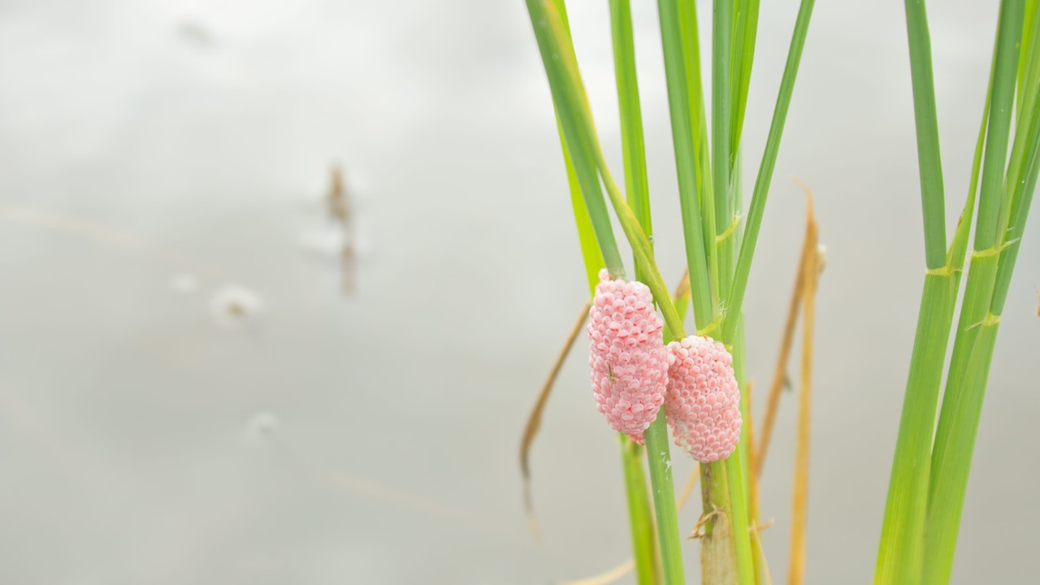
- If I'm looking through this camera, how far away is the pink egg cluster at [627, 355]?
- Approx. 200 millimetres
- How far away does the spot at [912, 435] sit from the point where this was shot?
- Approx. 232 millimetres
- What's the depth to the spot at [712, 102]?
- Approx. 213 millimetres
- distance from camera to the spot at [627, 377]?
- Approx. 201 millimetres
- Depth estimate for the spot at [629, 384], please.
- Approx. 202 millimetres
